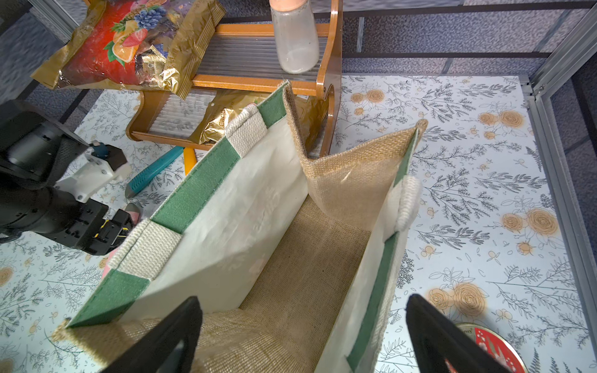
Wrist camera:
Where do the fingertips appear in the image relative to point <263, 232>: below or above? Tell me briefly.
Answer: The fingertips appear below point <263, 232> in the image.
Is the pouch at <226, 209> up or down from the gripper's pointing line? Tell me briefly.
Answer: Shift down.
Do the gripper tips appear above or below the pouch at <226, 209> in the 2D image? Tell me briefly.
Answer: In the 2D image, the gripper tips are below the pouch at <226, 209>.
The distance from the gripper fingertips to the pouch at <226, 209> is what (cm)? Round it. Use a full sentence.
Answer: The gap between the jaw tips and the pouch at <226, 209> is about 16 cm.
